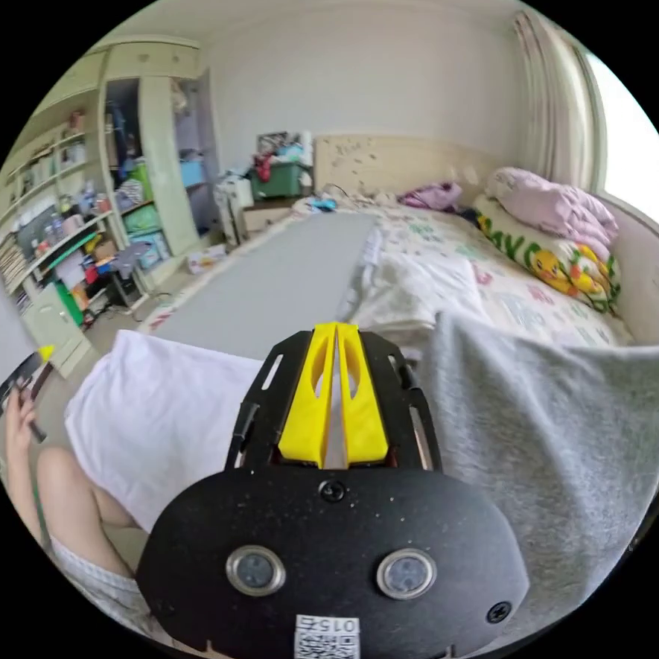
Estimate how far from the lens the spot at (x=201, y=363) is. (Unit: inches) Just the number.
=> 15.5
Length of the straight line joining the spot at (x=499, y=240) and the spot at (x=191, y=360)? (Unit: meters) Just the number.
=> 1.524
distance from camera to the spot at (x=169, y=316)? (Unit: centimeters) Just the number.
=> 53.5
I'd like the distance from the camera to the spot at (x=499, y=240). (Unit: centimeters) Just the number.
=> 92.7
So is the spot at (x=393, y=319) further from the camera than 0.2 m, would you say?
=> Yes
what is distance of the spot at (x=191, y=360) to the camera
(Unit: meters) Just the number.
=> 0.399
